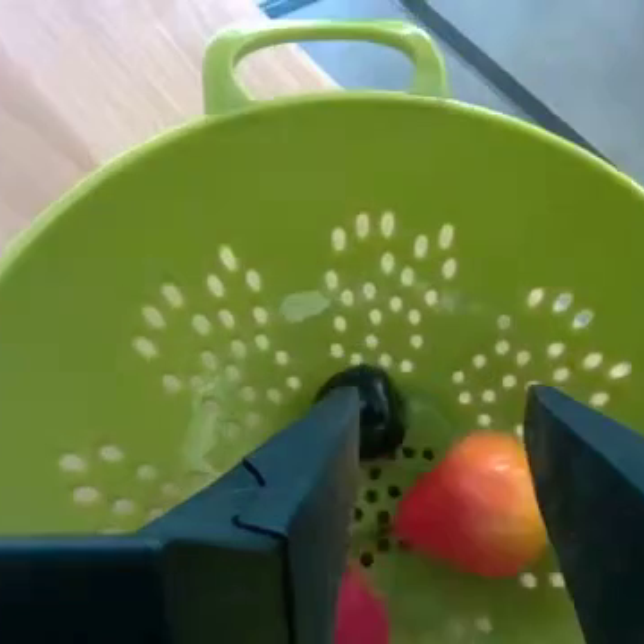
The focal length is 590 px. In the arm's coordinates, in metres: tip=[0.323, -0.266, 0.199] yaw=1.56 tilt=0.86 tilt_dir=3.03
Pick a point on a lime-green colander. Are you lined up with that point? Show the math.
Lime-green colander: at (365, 269)
Where the gripper would land if lowered straight down: (419, 476)
Offset right in the picture ≈ -0.017 m
Offset up in the picture ≈ 0.051 m
Picture right, in the arm's axes = (cos(yaw), sin(yaw)) = (cos(1.56), sin(1.56)) = (0.011, 1.000)
Picture up, in the arm's axes = (-sin(yaw), cos(yaw)) = (-1.000, 0.011)
Move = offset right × picture right + offset up × picture up = -0.017 × (0.011, 1.000) + 0.051 × (-1.000, 0.011) = (-0.051, -0.016) m
Goal = tip + move = (0.323, -0.266) + (-0.051, -0.016) = (0.272, -0.282) m
Length of the move = √((-0.051)² + (-0.016)²) = 0.053 m
Lined up (within 0.02 m)? 0.053 ≥ 0.02, so no
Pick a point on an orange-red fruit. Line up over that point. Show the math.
Orange-red fruit: at (476, 505)
Where the gripper would land if lowered straight down: (419, 476)
Offset right in the picture ≈ 0.012 m
Offset up in the picture ≈ -0.009 m
Picture right, in the arm's axes = (cos(yaw), sin(yaw)) = (cos(1.56), sin(1.56)) = (0.011, 1.000)
Picture up, in the arm's axes = (-sin(yaw), cos(yaw)) = (-1.000, 0.011)
Move = offset right × picture right + offset up × picture up = 0.012 × (0.011, 1.000) + (-0.009) × (-1.000, 0.011) = (0.009, 0.012) m
Goal = tip + move = (0.323, -0.266) + (0.009, 0.012) = (0.332, -0.254) m
Length of the move = √(0.009² + 0.012²) = 0.015 m
Lined up already (within 0.02 m)? 0.015 < 0.02, so yes
